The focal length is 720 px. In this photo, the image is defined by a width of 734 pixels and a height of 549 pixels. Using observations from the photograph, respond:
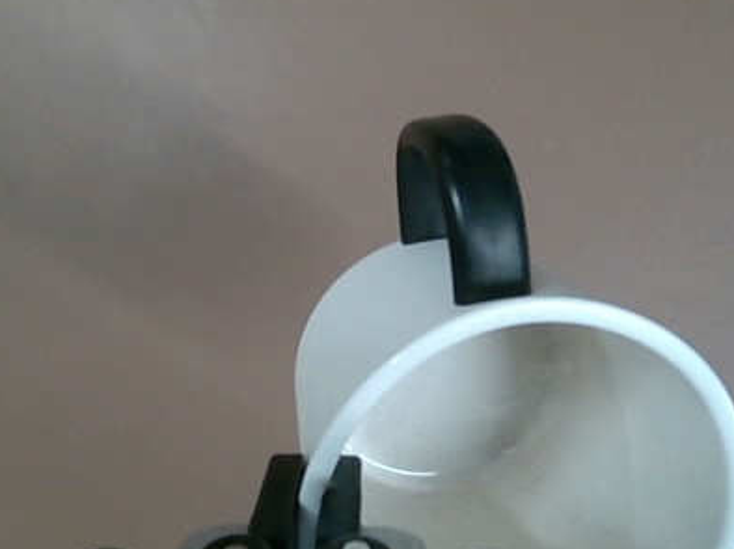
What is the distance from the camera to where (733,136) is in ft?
1.374

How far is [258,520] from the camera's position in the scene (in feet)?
0.439

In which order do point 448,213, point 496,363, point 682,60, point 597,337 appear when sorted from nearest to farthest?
point 448,213, point 597,337, point 496,363, point 682,60

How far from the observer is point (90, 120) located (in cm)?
42.7

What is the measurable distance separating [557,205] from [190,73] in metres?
0.231

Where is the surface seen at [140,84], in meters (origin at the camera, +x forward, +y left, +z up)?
(0.425, 0.135, 0.114)

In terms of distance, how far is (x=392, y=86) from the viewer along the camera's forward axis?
422 millimetres

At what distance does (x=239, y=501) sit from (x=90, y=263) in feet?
0.558

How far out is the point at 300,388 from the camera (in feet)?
0.626

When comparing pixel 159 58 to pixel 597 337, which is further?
pixel 159 58

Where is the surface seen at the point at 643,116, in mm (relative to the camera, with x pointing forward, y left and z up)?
(419, -161, 93)

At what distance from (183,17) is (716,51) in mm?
313

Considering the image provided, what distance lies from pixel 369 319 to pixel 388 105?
0.281 metres

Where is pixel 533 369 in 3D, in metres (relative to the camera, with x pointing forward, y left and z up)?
(0.213, -0.049, -0.028)

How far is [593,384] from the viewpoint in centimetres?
19.4

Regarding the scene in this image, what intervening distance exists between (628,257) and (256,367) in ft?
0.754

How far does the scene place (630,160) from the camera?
1.382ft

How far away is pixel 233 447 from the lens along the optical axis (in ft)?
1.437

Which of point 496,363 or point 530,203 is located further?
point 530,203

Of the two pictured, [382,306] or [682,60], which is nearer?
[382,306]

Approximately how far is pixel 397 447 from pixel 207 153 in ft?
0.855

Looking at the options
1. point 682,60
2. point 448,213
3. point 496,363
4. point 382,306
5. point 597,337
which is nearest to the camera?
point 448,213

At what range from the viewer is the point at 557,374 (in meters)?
0.209
